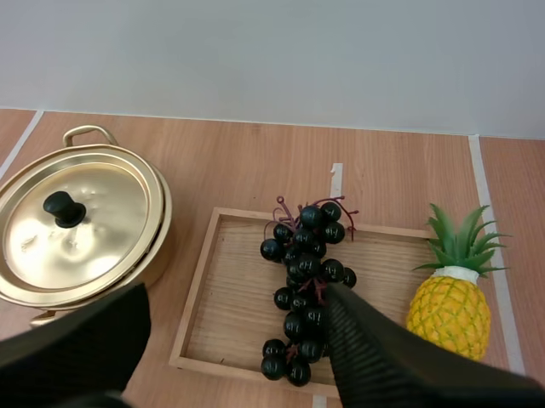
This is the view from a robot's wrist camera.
real distance the spot at x=392, y=286 to the spot at x=288, y=332: 11.4 cm
closer: the spot at x=229, y=129 or the spot at x=293, y=30: the spot at x=293, y=30
the spot at x=278, y=170 z distance from camera: 40.5 cm
range to the spot at x=460, y=306: 24.6 cm
depth order the spot at x=392, y=286 vs the spot at x=288, y=332 - farther: the spot at x=392, y=286
the spot at x=443, y=218 depth from viewpoint: 28.6 cm
